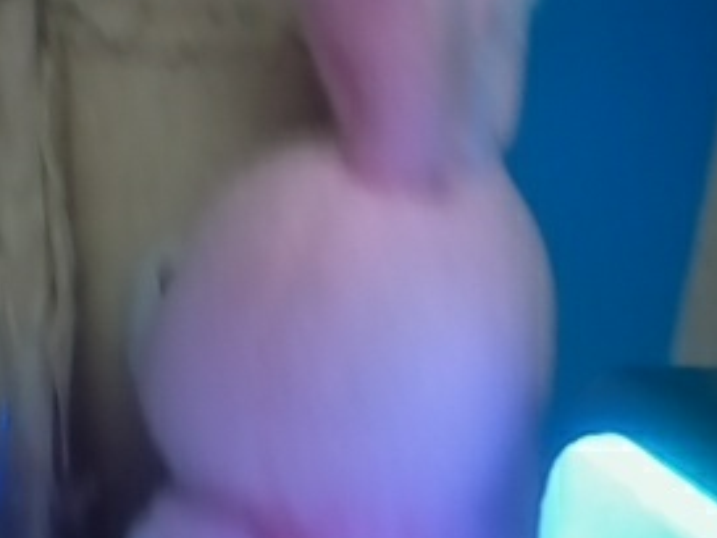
Q1. In the actual world, the spot at [151, 200] is how far from the spot at [705, 164]?
A: 7.2 cm B: 11.9 cm
A1. A: 7.2 cm

Q2. How much further away from here is the spot at [705, 164] than the spot at [237, 24]?
A: 4.3 cm B: 2.7 cm
A2. B: 2.7 cm

Q3. How far is the spot at [694, 11] from where the picture was taken?
A: 1.1 cm B: 2.4 cm C: 5.2 cm D: 11.4 cm
A3. D: 11.4 cm

Q4. Give me the depth of the spot at [56, 345].
A: 2.5 cm B: 4.6 cm C: 1.3 cm D: 8.7 cm
A4. D: 8.7 cm

